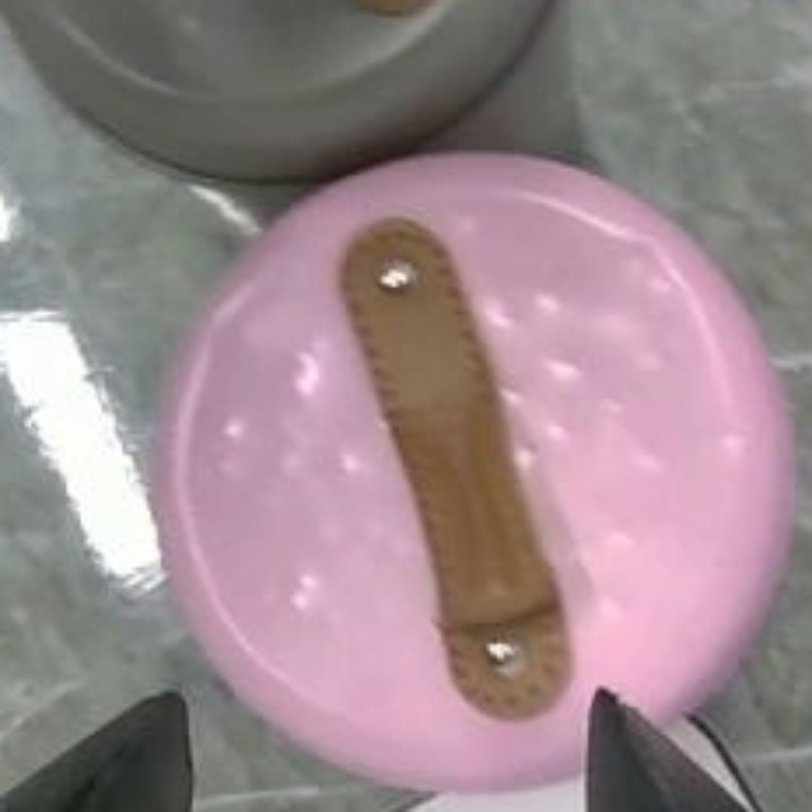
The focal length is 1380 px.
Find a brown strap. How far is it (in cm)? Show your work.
Location: (509, 645)
Endpoints: (388, 220), (528, 715)
Apparent size = √((528 - 388)² + (715 - 220)²) = 514 px
Real size ≈ 8.3 cm
Distance from the camera = focal length · real size / apparent size = 1380 · 8.3 / 514 = 22.3 cm
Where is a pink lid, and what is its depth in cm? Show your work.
Location: (624, 348)
Endpoints: (474, 155), (474, 789)
Apparent size = 789 - 155 = 634 px
Real size ≈ 10.3 cm
Distance from the camera = focal length · real size / apparent size = 1380 · 10.3 / 634 = 22.4 cm
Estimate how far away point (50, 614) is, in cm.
39.8
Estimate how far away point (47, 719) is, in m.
0.398
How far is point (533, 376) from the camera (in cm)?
22.1
